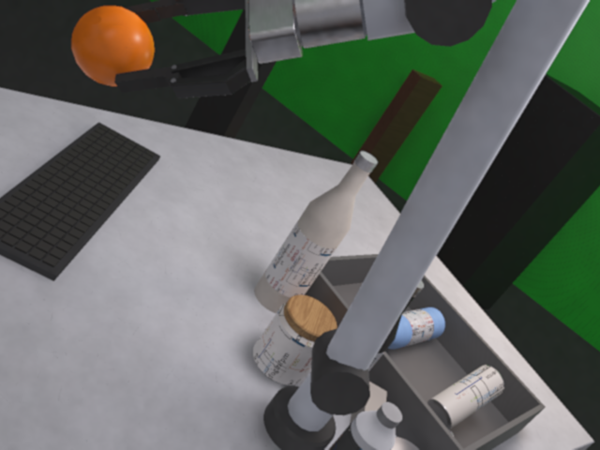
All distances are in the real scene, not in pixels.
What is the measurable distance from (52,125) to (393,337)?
2.342 ft

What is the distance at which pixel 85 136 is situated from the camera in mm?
1117

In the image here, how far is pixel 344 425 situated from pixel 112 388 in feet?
1.101

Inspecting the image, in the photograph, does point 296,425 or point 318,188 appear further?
point 318,188

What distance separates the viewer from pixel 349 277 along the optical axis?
46.35 inches

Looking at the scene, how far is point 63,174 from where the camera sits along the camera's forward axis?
98.9 cm

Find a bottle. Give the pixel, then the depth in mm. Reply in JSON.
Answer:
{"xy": [313, 239], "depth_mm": 939}

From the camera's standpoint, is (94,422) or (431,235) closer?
(431,235)

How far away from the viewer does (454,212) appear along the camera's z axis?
62.8 centimetres

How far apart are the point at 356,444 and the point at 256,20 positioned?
1.688ft

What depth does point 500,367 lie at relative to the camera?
111.3cm

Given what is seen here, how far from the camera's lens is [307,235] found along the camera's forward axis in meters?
0.942

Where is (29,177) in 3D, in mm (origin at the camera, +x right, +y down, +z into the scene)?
(-407, -71, 946)

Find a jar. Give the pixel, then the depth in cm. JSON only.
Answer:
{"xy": [292, 339], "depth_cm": 84.2}

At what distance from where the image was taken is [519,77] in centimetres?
55.2

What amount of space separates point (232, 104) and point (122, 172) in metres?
1.858

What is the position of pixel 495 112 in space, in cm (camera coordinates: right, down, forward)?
(18.4, -10.7, 56.9)

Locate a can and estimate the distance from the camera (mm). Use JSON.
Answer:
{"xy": [467, 396], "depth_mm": 954}

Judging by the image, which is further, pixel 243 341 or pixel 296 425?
pixel 243 341

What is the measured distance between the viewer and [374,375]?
0.951 metres
